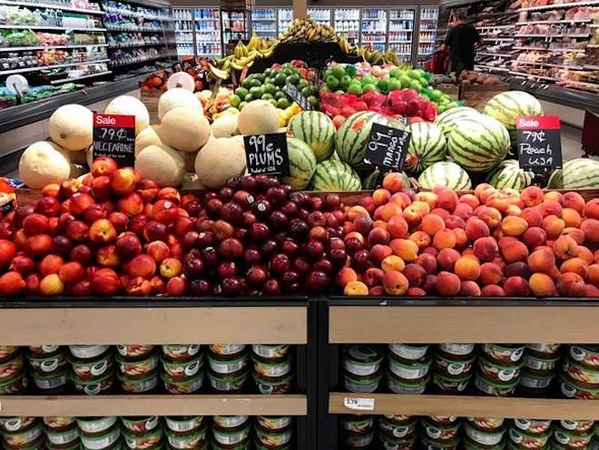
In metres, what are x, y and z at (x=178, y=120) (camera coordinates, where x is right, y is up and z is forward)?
(-0.44, 0.38, 1.80)

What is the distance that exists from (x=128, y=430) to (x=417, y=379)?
0.90 metres

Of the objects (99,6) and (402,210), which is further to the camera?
(99,6)

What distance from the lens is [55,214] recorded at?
5.16 ft

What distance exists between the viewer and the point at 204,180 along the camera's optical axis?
1.77 meters

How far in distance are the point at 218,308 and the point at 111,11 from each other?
1138cm

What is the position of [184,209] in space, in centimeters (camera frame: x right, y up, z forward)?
(-39, 5, 168)

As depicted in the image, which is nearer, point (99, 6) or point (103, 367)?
point (103, 367)

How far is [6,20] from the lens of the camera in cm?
703

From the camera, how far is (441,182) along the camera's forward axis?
1970 millimetres

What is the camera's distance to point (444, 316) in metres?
1.35

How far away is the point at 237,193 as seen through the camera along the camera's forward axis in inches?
59.5

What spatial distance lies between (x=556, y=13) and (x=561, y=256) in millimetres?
10502

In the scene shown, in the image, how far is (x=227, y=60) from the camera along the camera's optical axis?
500cm

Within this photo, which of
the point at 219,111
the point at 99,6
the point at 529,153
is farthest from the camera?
the point at 99,6

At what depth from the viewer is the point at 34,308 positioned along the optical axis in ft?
4.47

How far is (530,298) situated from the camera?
136 centimetres

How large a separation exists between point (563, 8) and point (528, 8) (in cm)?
102

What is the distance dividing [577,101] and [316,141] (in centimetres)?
556

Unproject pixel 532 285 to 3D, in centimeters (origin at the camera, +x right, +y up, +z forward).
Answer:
(65, -17, 138)

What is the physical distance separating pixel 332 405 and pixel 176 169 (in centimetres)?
96

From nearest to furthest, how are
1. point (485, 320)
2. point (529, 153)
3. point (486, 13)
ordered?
point (485, 320), point (529, 153), point (486, 13)

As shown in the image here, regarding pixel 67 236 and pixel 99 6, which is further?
pixel 99 6
